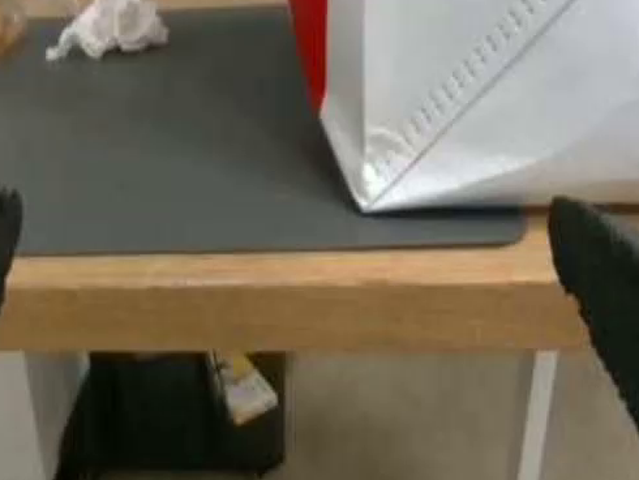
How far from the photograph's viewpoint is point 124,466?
125.9 centimetres

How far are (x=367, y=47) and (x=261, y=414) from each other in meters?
1.08

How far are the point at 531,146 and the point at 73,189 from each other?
0.20m

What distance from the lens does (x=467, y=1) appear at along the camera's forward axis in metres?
0.24

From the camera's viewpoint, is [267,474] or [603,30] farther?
[267,474]

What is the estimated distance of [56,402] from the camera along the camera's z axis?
4.050 feet

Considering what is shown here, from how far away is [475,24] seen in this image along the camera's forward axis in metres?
0.24

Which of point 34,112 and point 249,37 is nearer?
point 34,112

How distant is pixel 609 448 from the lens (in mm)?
1414

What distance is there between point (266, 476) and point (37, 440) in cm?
44.9

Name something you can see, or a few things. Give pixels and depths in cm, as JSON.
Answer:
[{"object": "flat dark grey mat", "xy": [128, 133], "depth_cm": 34.0}, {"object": "crumpled white tissue", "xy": [115, 21], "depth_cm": 45.8}]

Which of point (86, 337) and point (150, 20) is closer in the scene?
point (86, 337)

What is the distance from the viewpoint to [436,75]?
0.24 m

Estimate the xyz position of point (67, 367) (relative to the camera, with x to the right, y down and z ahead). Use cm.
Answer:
(-52.6, 19.8, 128.1)

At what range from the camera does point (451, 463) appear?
136.0cm

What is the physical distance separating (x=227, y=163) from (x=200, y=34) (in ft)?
0.77

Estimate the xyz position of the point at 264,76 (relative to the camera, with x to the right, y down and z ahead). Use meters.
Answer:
(-0.038, -0.082, 0.419)

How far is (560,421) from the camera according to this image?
1.46m
